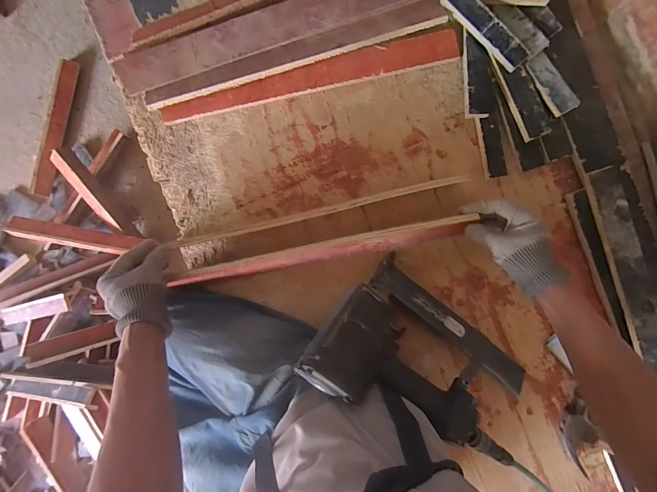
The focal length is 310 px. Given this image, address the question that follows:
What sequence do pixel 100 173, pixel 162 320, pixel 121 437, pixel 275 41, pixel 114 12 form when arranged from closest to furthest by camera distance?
1. pixel 121 437
2. pixel 162 320
3. pixel 275 41
4. pixel 114 12
5. pixel 100 173

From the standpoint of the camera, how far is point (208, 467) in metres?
0.48

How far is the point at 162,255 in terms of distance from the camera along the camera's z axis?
47.3cm

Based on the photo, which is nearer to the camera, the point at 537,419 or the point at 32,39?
the point at 537,419

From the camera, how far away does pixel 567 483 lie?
0.54 m

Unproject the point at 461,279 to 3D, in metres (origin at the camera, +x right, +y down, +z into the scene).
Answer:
(0.230, 0.058, 0.534)

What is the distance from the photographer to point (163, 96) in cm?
50.9

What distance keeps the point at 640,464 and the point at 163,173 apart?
2.368ft

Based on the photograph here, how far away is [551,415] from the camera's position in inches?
21.30

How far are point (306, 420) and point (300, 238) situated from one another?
280 mm

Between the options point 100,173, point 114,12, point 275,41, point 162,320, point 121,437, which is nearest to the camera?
point 121,437

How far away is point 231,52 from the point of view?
19.01 inches

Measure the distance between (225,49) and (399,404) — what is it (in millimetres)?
578

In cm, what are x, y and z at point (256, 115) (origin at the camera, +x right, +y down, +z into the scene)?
(-12.3, -22.4, 52.7)

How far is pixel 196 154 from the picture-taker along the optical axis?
21.24 inches

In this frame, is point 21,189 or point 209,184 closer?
point 209,184

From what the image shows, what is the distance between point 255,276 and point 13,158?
1.28m

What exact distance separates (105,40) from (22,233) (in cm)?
93.0

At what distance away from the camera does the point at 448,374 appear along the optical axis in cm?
54.2

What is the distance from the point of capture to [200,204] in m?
0.54

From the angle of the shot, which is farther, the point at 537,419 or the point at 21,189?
the point at 21,189

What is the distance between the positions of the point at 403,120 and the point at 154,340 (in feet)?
1.64

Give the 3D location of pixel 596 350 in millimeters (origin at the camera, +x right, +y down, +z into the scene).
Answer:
(290, 113, 333)
